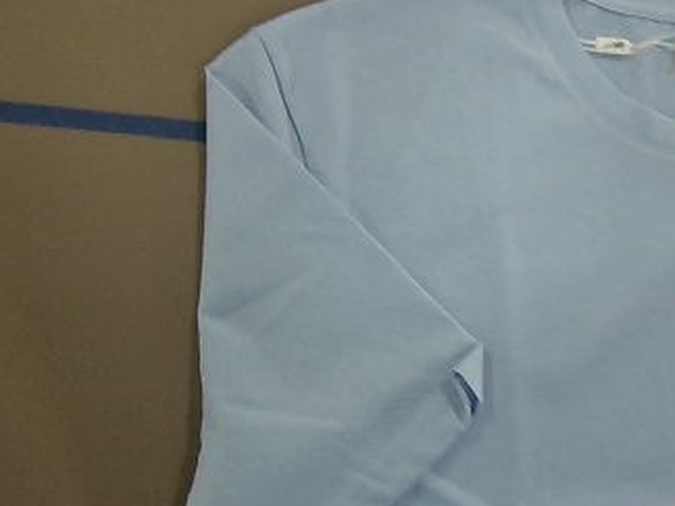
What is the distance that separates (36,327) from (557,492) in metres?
0.243

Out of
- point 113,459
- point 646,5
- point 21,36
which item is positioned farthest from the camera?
point 646,5

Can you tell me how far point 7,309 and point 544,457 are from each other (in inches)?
9.76

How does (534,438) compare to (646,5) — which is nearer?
(534,438)

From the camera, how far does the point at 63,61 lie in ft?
1.517

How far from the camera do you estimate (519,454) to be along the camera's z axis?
0.440m

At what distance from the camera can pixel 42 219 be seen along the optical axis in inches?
17.48

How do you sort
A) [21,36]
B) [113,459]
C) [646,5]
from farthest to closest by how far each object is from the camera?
[646,5] > [21,36] > [113,459]

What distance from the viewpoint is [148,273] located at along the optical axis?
1.456 feet

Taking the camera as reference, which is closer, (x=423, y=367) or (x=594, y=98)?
(x=423, y=367)

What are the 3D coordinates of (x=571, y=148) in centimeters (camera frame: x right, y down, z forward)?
(11.7, -5.2, 47.7)

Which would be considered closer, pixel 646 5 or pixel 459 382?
pixel 459 382

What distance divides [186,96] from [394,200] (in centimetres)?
10.9

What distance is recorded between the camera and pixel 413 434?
43.8 centimetres

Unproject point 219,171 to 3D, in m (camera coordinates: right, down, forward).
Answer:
(-0.054, -0.037, 0.454)

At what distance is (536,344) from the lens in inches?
17.84

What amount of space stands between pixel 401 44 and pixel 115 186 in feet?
0.502

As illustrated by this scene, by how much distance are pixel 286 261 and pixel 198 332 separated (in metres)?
0.050

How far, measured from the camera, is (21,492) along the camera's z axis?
0.419 metres

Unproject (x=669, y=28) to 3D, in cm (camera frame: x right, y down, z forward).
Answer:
(17.5, -11.9, 49.8)

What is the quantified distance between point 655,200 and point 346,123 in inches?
6.27

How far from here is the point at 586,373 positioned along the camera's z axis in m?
0.452

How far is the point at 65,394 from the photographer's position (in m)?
0.430
